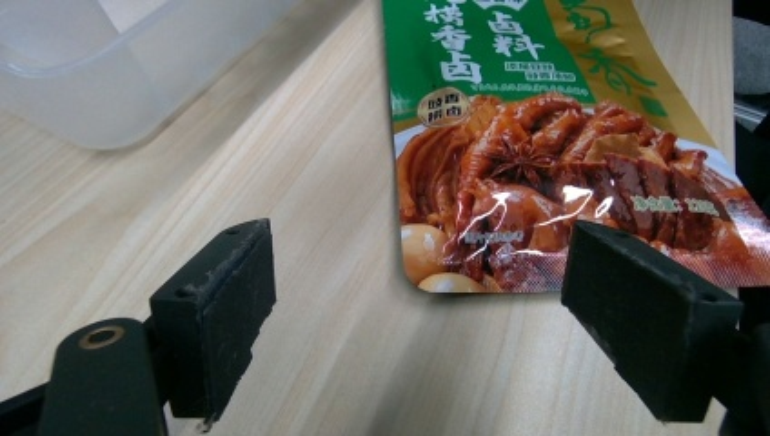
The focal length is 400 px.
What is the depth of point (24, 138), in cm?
17.8
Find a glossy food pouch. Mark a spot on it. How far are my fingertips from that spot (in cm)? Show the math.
Where the fingertips would meet: pixel (418, 244), depth: about 11.4 cm
Glossy food pouch: pixel (549, 131), depth: about 18.3 cm
Forward = object depth - fingertip depth = 18.3 - 11.4 = 6.9 cm
Right of the fingertips: about 6.7 cm
Down from the fingertips: about -4.8 cm
Total distance = sqrt(forward^2 + right^2 + down^2) = sqrt(6.9^2 + 6.7^2 + (-4.8)^2) = 10.7 cm
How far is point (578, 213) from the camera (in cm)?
16.1
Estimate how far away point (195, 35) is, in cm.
17.6
